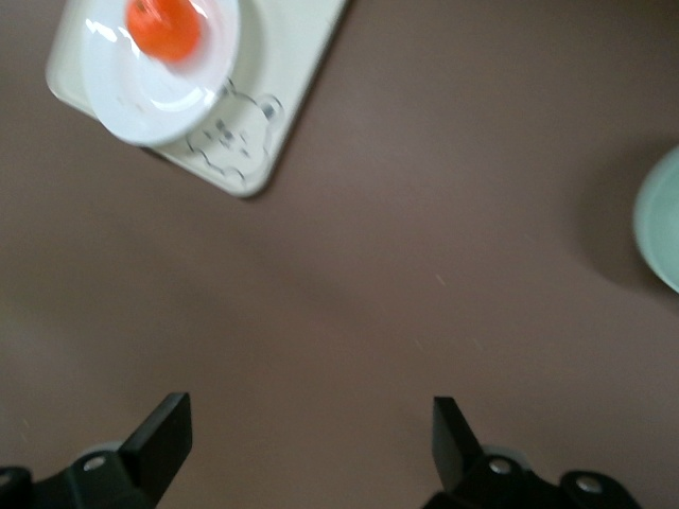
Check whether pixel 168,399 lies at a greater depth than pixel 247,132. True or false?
false
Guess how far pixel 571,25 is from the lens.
It's about 34.1 centimeters away.
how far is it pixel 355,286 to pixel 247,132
approx 20.7 centimeters
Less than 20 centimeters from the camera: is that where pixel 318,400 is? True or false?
false
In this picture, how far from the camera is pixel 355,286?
Pixel 355,286 sits about 40.4 centimeters away.
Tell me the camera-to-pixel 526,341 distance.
The depth is 34.9 centimeters.
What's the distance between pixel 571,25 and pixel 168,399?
I get 40.4 centimeters.
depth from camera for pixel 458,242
I'd say 37.0 centimeters.
